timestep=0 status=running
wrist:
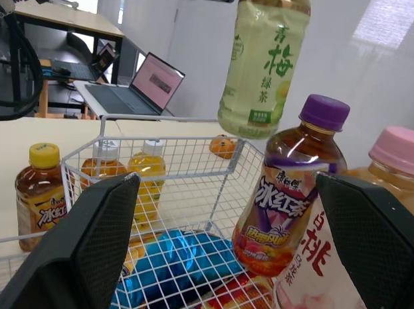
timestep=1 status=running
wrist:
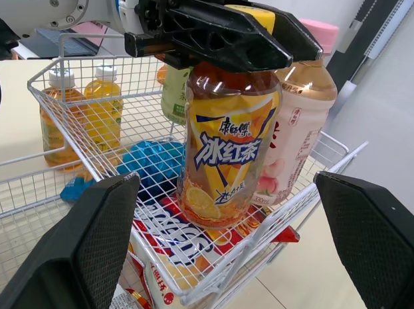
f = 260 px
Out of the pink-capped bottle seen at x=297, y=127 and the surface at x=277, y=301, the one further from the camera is the surface at x=277, y=301.
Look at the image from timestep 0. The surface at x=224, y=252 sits 303 mm from the camera.
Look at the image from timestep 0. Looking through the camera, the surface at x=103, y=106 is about 1046 mm away.
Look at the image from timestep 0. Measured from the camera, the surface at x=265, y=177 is 220 mm away.
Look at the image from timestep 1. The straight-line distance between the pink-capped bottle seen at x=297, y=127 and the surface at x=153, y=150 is 184 mm.
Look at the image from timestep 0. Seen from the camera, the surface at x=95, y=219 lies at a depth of 65 mm.
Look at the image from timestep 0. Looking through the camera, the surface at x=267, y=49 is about 201 mm away.
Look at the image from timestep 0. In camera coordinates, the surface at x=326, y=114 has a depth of 191 mm.
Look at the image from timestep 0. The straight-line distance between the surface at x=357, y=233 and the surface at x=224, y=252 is 245 mm.
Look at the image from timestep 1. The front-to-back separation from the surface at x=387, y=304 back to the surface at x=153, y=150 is 264 mm.
